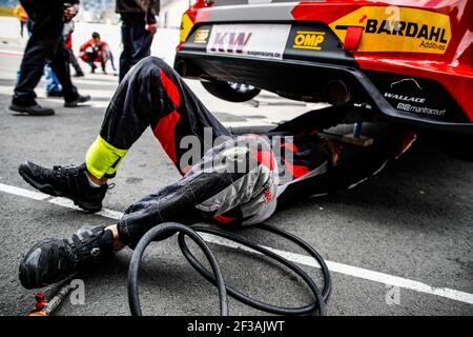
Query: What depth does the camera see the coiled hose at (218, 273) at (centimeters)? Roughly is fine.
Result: about 134 cm
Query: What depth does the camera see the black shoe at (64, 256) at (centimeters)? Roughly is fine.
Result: about 134 cm
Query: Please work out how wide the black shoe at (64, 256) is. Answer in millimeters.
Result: about 113 mm
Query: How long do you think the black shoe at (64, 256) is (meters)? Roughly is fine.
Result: about 0.30 m
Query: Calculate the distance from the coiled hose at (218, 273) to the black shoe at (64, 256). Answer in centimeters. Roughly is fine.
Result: about 45 cm
